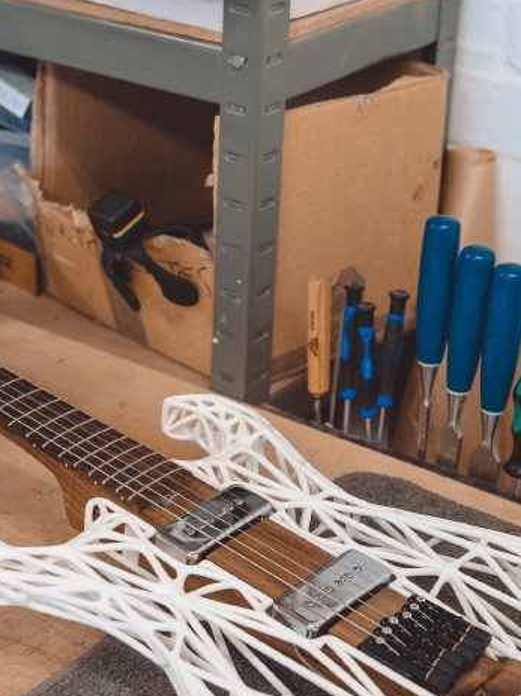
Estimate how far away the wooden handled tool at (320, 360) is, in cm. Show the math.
Edge pixels: (319, 278), (318, 423)
Real size across the line of sight: about 11.6 cm
Size in the image = sqrt((319 - 318)^2 + (423 - 278)^2) = 145 px
Focal length: about 1390 px
Depth = focal length * real size / size in the image = 1390 * 11.6 / 145 = 111.2 cm
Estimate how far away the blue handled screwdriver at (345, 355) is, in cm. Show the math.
Edge pixels: (355, 278), (341, 431)
Real size across the line of sight: about 12.4 cm
Size in the image = sqrt((355 - 341)^2 + (431 - 278)^2) = 154 px
Depth = focal length * real size / size in the image = 1390 * 12.4 / 154 = 111.9 cm
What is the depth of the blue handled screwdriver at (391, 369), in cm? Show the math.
Edge pixels: (397, 289), (385, 448)
Real size across the line of sight: about 12.6 cm
Size in the image = sqrt((397 - 385)^2 + (448 - 289)^2) = 159 px
Depth = focal length * real size / size in the image = 1390 * 12.6 / 159 = 110.2 cm
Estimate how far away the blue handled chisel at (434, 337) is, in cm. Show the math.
Edge pixels: (448, 216), (416, 456)
Real size across the line of sight: about 18.3 cm
Size in the image = sqrt((448 - 416)^2 + (456 - 216)^2) = 242 px
Depth = focal length * real size / size in the image = 1390 * 18.3 / 242 = 105.1 cm
